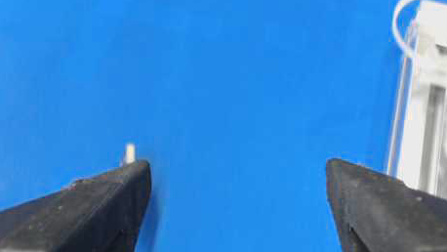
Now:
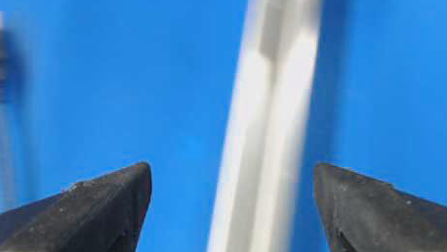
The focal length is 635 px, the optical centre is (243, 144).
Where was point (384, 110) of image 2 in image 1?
out of view
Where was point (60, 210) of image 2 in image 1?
on the gripper
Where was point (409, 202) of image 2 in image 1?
on the gripper
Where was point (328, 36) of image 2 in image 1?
out of view
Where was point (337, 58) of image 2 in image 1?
out of view
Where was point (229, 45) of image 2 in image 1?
hidden
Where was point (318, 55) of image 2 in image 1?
out of view
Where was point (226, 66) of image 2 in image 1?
hidden
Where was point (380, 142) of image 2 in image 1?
out of view
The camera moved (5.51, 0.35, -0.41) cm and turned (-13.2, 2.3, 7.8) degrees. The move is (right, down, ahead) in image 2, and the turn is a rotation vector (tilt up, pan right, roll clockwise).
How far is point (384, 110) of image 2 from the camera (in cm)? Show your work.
In image 1: out of view, so can't triangulate
Depth ≈ 31.8 cm
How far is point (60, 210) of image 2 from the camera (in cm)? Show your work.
In image 1: it moves with the camera, so can't triangulate
Depth ≈ 11.0 cm
